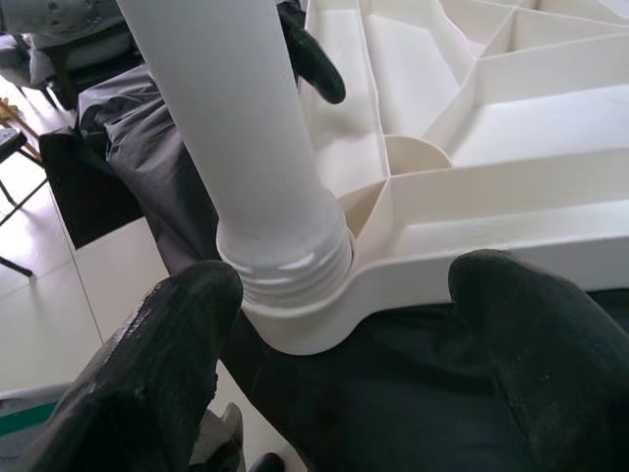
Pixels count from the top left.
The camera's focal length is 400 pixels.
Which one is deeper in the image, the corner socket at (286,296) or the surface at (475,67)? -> surface at (475,67)
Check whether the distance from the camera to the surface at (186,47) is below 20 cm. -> Yes.
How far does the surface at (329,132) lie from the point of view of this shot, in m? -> 0.256
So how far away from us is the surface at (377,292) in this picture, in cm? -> 15.4
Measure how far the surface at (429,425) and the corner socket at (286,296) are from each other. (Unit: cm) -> 7.0
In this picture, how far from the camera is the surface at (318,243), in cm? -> 13.5
